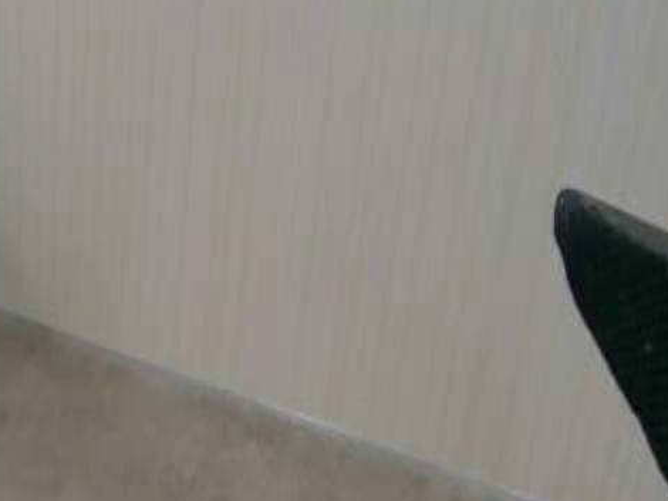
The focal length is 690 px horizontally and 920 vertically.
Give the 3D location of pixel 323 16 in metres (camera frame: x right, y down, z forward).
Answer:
(-0.016, -0.228, 0.914)

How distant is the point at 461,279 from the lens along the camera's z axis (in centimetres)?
95.7

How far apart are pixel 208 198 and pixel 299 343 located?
20.4 cm

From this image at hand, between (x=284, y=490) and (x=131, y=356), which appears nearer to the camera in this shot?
(x=284, y=490)

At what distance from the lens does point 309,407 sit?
103.5 centimetres

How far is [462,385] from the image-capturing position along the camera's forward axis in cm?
98.6

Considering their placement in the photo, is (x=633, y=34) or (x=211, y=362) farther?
(x=211, y=362)

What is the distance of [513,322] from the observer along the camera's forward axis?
37.68 inches

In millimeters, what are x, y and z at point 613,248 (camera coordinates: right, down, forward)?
(42, 0, 115)

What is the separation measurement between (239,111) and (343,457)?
0.387 meters

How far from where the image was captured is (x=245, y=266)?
3.306ft

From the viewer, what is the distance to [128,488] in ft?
2.766

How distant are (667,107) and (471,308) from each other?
0.936ft

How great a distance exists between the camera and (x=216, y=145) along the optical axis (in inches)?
38.42

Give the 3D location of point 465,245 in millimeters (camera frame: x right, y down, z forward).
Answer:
(164, -5, 947)

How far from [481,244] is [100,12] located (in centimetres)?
57.7

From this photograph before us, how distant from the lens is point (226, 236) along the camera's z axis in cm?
100.3

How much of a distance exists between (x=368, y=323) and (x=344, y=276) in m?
0.059

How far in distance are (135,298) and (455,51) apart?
0.535 meters

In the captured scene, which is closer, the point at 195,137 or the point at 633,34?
the point at 633,34

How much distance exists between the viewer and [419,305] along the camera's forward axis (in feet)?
3.198
